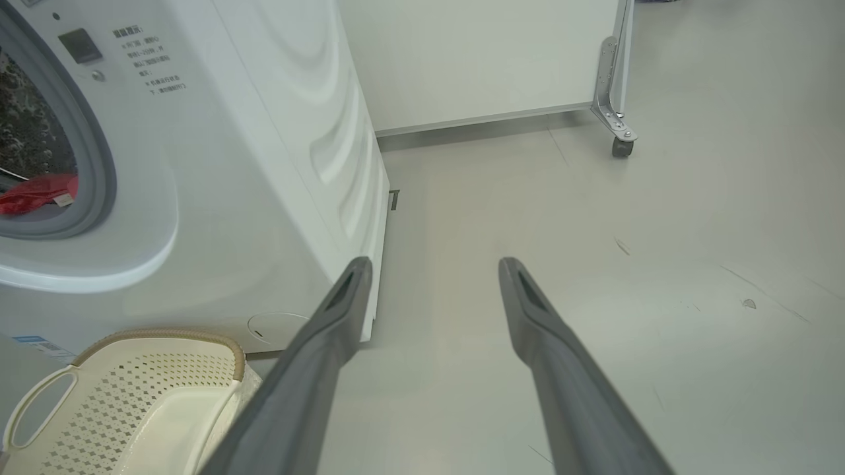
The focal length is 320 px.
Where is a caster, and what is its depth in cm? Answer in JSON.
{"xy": [623, 147], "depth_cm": 71.8}
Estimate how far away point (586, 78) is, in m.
0.76
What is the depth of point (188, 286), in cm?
38.1
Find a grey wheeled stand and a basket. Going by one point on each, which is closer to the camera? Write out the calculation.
Grey wheeled stand: pixel (603, 109), depth ≈ 79.5 cm
Basket: pixel (166, 383), depth ≈ 49.9 cm
Comparison: 49.9 < 79.5
Closer: basket
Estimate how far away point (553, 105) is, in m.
0.81
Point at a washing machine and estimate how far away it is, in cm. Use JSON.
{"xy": [186, 97], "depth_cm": 22.9}
